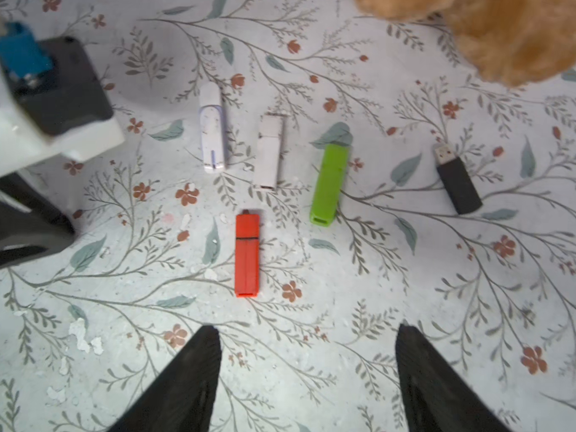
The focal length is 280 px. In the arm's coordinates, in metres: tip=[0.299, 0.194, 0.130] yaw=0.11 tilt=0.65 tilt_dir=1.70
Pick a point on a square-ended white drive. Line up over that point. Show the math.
Square-ended white drive: at (270, 151)
Where the gripper would land: (312, 287)
Error right in the picture ~ -0.032 m
Error up in the picture ~ 0.094 m
Picture right, in the arm's axes = (cos(yaw), sin(yaw)) = (cos(0.11), sin(0.11)) = (0.994, 0.110)
Picture up, in the arm's axes = (-sin(yaw), cos(yaw)) = (-0.110, 0.994)
Move = error right * picture right + error up * picture up = -0.032 * (0.994, 0.110) + 0.094 * (-0.110, 0.994) = (-0.042, 0.090) m
Goal = tip + move = (0.299, 0.194) + (-0.042, 0.090) = (0.257, 0.284) m
Length of the move = sqrt((-0.042)**2 + 0.090**2) = 0.099 m
Lined up already (within 0.02 m)? 0.099 >= 0.02, so no
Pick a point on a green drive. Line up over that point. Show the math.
Green drive: at (329, 185)
Where the gripper would land: (312, 287)
Error right in the picture ~ 0.014 m
Error up in the picture ~ 0.070 m
Picture right, in the arm's axes = (cos(yaw), sin(yaw)) = (cos(0.11), sin(0.11)) = (0.994, 0.110)
Picture up, in the arm's axes = (-sin(yaw), cos(yaw)) = (-0.110, 0.994)
Move = error right * picture right + error up * picture up = 0.014 * (0.994, 0.110) + 0.070 * (-0.110, 0.994) = (0.006, 0.071) m
Goal = tip + move = (0.299, 0.194) + (0.006, 0.071) = (0.305, 0.265) m
Length of the move = sqrt(0.006**2 + 0.071**2) = 0.071 m
Lined up already (within 0.02 m)? 0.071 >= 0.02, so no
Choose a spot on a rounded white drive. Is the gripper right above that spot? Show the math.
Rounded white drive: at (211, 128)
Where the gripper would land: (312, 287)
Error right in the picture ~ -0.076 m
Error up in the picture ~ 0.110 m
Picture right, in the arm's axes = (cos(yaw), sin(yaw)) = (cos(0.11), sin(0.11)) = (0.994, 0.110)
Picture up, in the arm's axes = (-sin(yaw), cos(yaw)) = (-0.110, 0.994)
Move = error right * picture right + error up * picture up = -0.076 * (0.994, 0.110) + 0.110 * (-0.110, 0.994) = (-0.088, 0.101) m
Goal = tip + move = (0.299, 0.194) + (-0.088, 0.101) = (0.211, 0.295) m
Length of the move = sqrt((-0.088)**2 + 0.101**2) = 0.134 m
Lined up (within 0.02 m)? 0.134 >= 0.02, so no
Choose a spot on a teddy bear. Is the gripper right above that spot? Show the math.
Teddy bear: at (498, 1)
Where the gripper would land: (312, 287)
Error right in the picture ~ 0.105 m
Error up in the picture ~ 0.155 m
Picture right, in the arm's axes = (cos(yaw), sin(yaw)) = (cos(0.11), sin(0.11)) = (0.994, 0.110)
Picture up, in the arm's axes = (-sin(yaw), cos(yaw)) = (-0.110, 0.994)
Move = error right * picture right + error up * picture up = 0.105 * (0.994, 0.110) + 0.155 * (-0.110, 0.994) = (0.087, 0.166) m
Goal = tip + move = (0.299, 0.194) + (0.087, 0.166) = (0.386, 0.360) m
Length of the move = sqrt(0.087**2 + 0.166**2) = 0.187 m
Lined up (within 0.02 m)? 0.187 >= 0.02, so no
